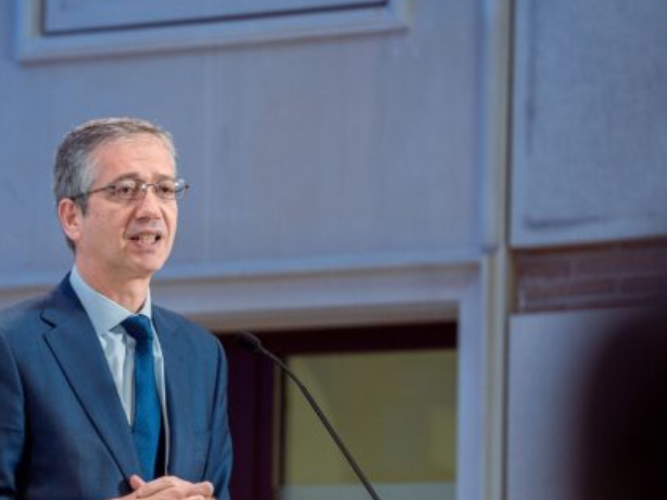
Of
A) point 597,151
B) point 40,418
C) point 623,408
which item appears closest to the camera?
point 623,408

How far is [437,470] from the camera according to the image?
11.5 meters

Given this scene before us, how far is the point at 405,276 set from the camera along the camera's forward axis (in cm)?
1128

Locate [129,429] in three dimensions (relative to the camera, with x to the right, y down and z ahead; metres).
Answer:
(-0.28, 0.25, 4.87)

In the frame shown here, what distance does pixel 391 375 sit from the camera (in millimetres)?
11669

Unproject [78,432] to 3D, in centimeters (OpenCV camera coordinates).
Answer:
(-34, 25, 476)

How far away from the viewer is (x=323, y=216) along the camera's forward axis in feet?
37.8

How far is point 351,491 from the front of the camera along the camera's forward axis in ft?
38.2

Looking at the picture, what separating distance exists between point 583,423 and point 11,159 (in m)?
11.0

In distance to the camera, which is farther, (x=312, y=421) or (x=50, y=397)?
(x=312, y=421)

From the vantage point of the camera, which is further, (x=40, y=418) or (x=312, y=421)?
(x=312, y=421)

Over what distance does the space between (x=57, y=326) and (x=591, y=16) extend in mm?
6086

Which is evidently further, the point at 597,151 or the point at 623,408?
the point at 597,151

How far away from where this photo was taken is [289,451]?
1188 cm

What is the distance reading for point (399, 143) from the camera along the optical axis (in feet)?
37.4

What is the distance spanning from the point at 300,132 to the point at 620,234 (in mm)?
1338

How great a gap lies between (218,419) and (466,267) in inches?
239

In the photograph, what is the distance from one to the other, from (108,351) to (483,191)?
6125 mm

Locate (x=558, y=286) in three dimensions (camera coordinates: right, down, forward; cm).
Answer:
(70, 11, 1093)

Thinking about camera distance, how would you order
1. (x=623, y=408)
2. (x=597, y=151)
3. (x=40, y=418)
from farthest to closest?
(x=597, y=151), (x=40, y=418), (x=623, y=408)

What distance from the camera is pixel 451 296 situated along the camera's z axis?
11183 mm

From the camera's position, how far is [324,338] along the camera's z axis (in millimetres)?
11825

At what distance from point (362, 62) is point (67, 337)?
658cm
